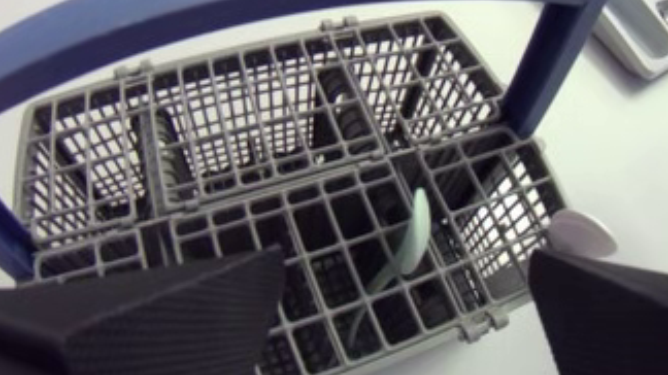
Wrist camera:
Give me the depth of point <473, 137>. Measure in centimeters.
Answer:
18.9 cm
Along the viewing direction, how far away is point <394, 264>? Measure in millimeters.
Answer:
164 mm
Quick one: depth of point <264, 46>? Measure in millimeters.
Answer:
204 mm
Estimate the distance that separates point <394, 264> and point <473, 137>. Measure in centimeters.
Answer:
6.6 cm
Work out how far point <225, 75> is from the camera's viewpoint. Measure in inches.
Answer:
8.0 in
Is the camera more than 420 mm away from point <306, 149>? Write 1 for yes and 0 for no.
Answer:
0
